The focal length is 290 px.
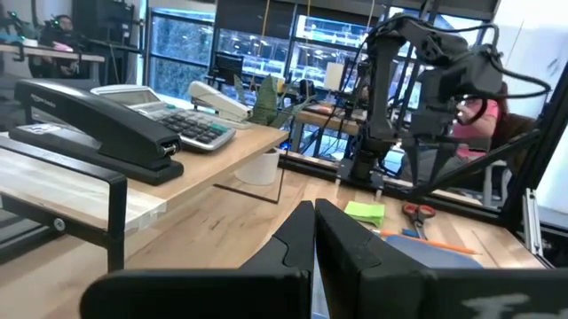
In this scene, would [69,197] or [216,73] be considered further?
[216,73]

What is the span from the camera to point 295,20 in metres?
3.70

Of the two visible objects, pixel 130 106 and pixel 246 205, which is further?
pixel 246 205

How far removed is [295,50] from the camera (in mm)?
3779

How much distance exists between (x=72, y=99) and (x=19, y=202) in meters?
0.10

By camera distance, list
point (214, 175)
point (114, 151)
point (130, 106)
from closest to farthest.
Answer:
point (114, 151), point (214, 175), point (130, 106)

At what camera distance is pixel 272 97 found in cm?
57.7

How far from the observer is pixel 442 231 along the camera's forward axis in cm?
59.5

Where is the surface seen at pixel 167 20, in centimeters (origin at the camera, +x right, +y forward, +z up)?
(-165.8, 396.2, 197.2)

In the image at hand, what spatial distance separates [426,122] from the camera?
1.571 ft

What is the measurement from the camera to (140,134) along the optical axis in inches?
8.60

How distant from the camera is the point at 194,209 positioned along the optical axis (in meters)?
0.49

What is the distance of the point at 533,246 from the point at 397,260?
0.73 metres

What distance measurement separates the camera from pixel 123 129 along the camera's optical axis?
22.1 cm

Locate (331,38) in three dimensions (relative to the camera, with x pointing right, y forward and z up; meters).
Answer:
(0.574, 3.678, 1.594)

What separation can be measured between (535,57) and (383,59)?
12.628 feet

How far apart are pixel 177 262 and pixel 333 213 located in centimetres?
32.5

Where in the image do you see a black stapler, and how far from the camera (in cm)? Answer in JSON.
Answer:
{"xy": [93, 120], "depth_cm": 22.7}
